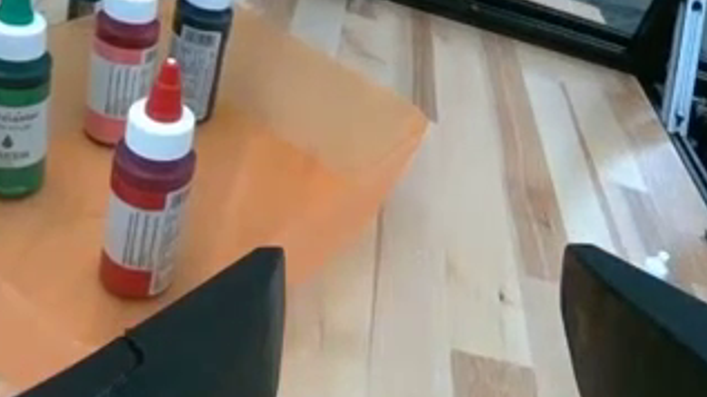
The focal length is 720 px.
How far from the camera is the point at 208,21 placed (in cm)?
42.5

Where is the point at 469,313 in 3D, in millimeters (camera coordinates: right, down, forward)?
(65, 64, 412)

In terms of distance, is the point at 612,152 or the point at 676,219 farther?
the point at 612,152

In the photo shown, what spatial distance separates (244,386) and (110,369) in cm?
1.9

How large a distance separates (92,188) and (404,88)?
0.942 ft

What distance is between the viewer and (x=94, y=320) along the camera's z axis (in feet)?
1.10

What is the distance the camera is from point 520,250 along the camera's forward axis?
471 mm

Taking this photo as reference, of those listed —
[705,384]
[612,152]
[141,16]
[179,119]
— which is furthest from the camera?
[612,152]

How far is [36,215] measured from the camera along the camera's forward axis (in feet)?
1.23

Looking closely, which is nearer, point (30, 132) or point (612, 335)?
point (612, 335)

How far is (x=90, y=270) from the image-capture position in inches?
14.05

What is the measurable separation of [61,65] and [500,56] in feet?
1.45

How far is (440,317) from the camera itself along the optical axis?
15.89 inches

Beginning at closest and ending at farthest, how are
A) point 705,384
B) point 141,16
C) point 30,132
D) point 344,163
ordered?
point 705,384 < point 30,132 < point 141,16 < point 344,163

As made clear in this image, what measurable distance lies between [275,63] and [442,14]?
0.33 m

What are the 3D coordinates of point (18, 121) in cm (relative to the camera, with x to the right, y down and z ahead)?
(-15.9, -3.7, 34.3)

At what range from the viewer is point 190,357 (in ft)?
0.23

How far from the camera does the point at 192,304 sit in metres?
0.09

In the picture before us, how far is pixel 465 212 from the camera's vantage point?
486 mm

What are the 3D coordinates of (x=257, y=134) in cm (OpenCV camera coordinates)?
(-6.4, -4.3, 48.4)

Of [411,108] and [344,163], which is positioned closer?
[411,108]

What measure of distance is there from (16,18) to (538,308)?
31.9 cm

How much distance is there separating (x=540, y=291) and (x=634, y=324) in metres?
0.38
